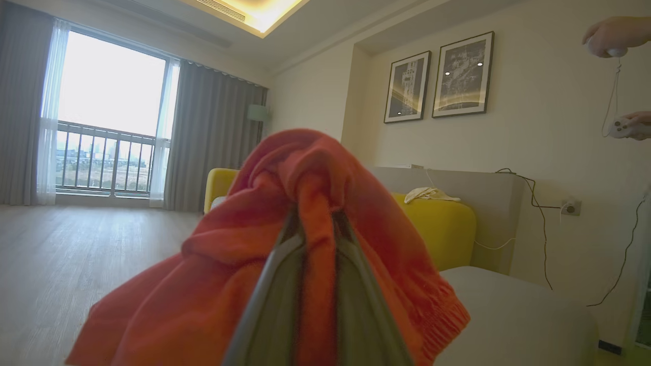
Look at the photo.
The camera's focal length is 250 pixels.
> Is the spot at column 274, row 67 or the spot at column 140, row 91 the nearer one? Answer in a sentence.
Between the spot at column 274, row 67 and the spot at column 140, row 91, the one closer to the camera is the spot at column 140, row 91.
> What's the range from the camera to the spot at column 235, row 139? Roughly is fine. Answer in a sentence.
The spot at column 235, row 139 sits 3.6 m from the camera.
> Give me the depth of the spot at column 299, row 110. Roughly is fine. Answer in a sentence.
From the lens, the spot at column 299, row 110 is about 3.2 m away.
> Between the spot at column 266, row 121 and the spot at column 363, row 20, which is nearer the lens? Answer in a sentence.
Of the two, the spot at column 363, row 20 and the spot at column 266, row 121, the one nearest the camera is the spot at column 363, row 20.
